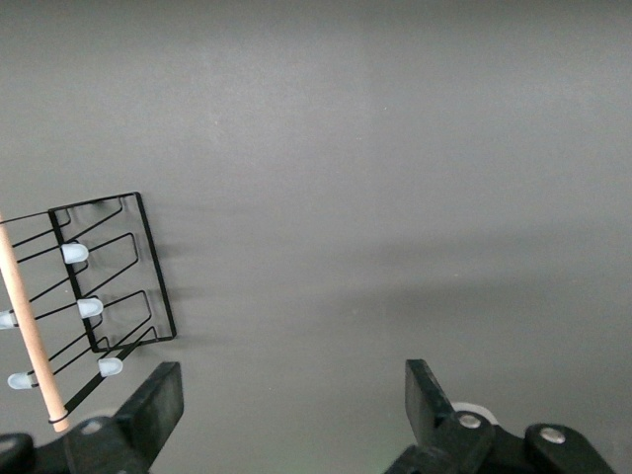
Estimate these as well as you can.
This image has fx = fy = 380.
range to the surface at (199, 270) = 56.0 cm.
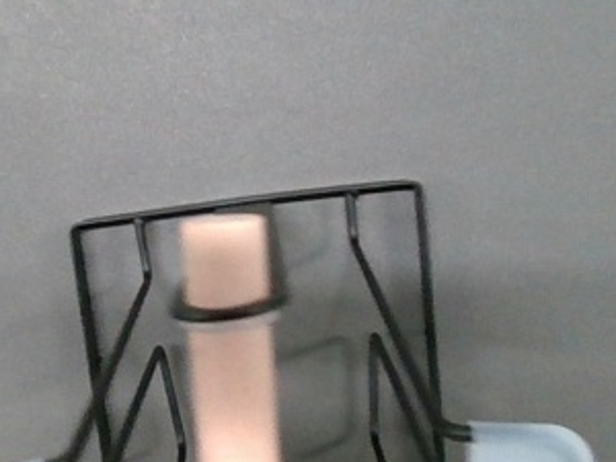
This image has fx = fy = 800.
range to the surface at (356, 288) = 30.2 cm.
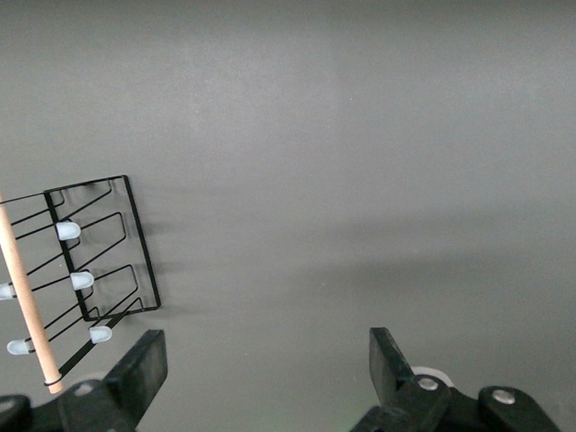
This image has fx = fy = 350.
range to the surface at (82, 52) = 50.1 cm.
